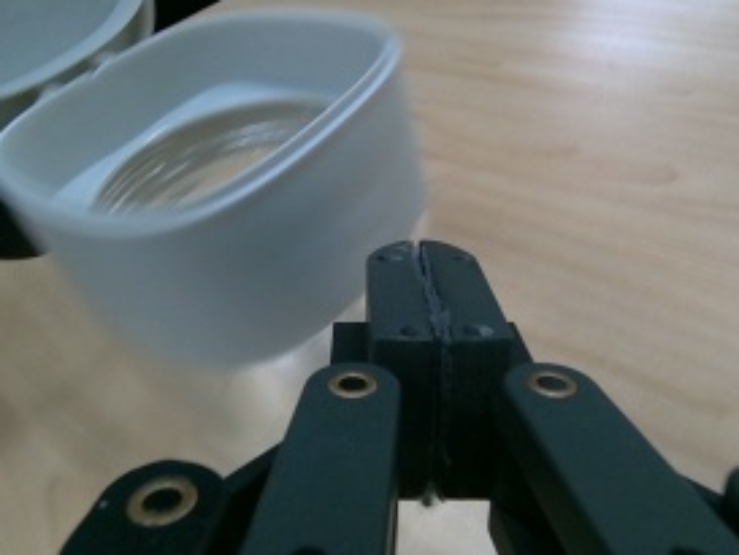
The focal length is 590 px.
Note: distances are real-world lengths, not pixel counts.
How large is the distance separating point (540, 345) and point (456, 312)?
0.104 m

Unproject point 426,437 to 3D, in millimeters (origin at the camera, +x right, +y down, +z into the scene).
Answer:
(8, 22, 83)

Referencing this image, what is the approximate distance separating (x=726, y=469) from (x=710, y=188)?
114 mm

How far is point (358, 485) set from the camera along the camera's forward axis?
0.183 feet

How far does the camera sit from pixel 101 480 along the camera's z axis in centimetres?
17.8

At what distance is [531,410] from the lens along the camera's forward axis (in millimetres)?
68

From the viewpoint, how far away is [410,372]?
0.081 metres

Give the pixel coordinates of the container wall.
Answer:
[244, 245]

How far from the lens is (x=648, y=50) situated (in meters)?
0.297

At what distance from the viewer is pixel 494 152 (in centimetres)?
25.8

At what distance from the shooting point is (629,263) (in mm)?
196

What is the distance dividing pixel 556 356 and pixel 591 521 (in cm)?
13.0

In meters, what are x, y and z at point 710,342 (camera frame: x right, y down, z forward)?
(0.098, 0.019, 0.169)

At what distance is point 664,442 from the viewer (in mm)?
151

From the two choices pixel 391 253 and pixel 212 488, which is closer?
pixel 212 488

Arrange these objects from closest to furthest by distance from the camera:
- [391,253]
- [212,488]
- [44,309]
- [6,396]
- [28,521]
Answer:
[212,488] < [391,253] < [28,521] < [6,396] < [44,309]

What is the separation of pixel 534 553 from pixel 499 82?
27.4 cm

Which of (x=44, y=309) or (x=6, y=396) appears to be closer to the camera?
(x=6, y=396)
